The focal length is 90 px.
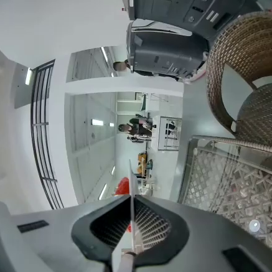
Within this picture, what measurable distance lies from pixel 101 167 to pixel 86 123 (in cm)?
237.6

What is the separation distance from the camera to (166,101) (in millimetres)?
3225

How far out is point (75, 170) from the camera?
2.154 metres

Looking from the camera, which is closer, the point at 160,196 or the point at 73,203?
the point at 73,203

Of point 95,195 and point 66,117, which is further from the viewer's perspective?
point 95,195

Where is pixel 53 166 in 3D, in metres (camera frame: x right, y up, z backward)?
(-2.010, -0.704, -1.764)

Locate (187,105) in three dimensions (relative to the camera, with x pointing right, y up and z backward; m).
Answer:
(0.858, 0.520, -1.474)

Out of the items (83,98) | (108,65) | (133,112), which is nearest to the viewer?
(83,98)

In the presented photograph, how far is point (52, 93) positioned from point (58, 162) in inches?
57.01

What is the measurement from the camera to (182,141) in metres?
1.578

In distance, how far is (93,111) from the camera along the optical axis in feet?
11.088

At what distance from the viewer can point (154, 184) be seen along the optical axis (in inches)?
165.43

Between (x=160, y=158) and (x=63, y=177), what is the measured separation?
128.64 inches

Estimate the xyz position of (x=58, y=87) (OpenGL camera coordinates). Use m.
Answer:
(-1.520, 1.023, -1.466)

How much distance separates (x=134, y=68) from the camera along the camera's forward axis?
1204mm

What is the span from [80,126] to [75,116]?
1.137ft

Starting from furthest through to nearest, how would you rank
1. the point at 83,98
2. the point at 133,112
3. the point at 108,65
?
1. the point at 133,112
2. the point at 108,65
3. the point at 83,98

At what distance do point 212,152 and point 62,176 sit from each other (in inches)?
97.27

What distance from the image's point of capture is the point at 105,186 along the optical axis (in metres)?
3.731

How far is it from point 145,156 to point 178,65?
5.436 metres

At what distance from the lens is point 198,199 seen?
1.059 feet

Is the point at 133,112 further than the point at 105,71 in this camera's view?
Yes

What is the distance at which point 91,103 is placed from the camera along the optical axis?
3.175 metres
